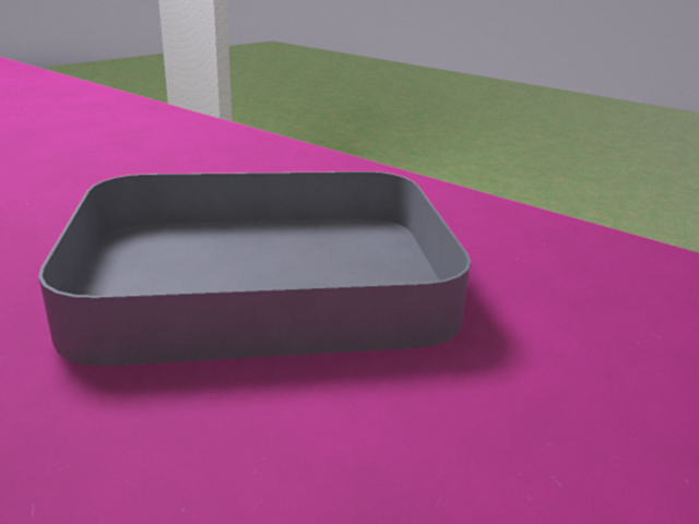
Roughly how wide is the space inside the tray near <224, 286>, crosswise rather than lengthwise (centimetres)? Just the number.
18
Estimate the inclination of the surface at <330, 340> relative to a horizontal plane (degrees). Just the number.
90
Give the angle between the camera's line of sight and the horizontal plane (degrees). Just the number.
27
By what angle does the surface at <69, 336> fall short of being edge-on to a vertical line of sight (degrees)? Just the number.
1
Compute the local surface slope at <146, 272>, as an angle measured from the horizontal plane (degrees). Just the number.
0
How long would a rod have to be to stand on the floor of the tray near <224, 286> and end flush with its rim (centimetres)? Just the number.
4
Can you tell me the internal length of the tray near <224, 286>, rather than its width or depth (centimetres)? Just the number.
23
